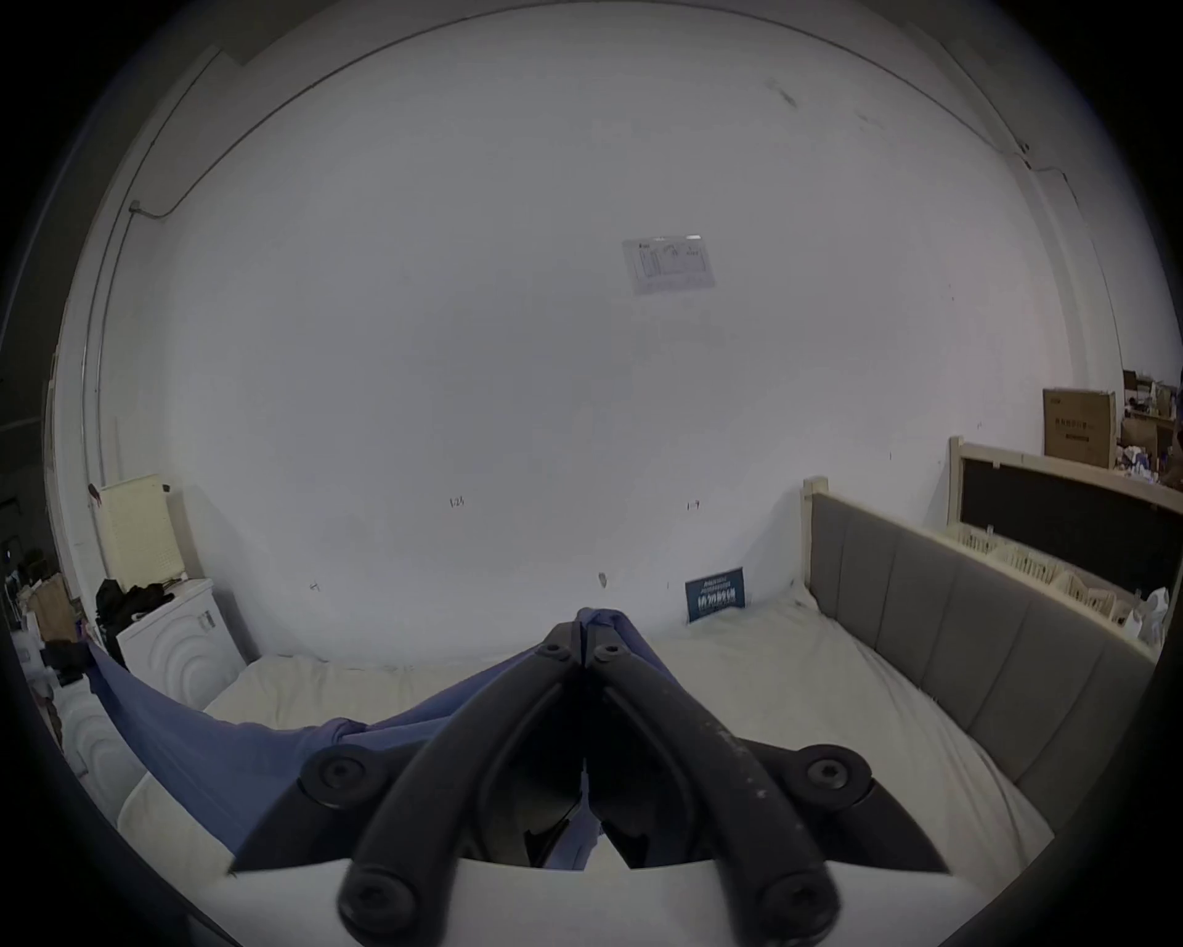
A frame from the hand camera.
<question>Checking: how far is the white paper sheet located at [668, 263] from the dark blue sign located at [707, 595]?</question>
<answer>The distance of the white paper sheet located at [668, 263] from the dark blue sign located at [707, 595] is about 91.2cm.</answer>
